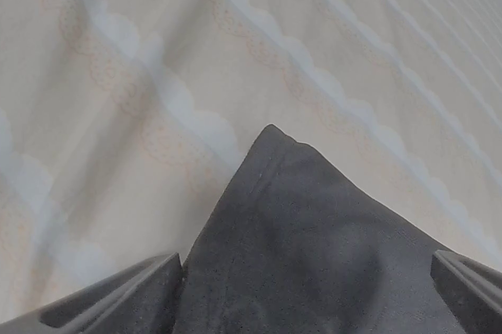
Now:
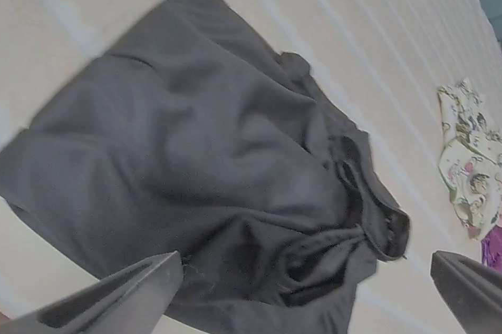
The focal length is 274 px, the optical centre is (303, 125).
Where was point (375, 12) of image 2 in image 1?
out of view
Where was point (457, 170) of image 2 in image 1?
out of view
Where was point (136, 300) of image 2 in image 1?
on the gripper
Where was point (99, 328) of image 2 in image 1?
on the gripper
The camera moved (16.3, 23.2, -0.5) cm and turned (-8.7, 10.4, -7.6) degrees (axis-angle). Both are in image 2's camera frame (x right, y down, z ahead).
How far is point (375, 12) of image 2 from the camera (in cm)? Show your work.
In image 1: out of view, so can't triangulate
Depth ≈ 38.2 cm
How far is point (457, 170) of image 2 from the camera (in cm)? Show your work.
In image 1: out of view, so can't triangulate
Depth ≈ 46.1 cm
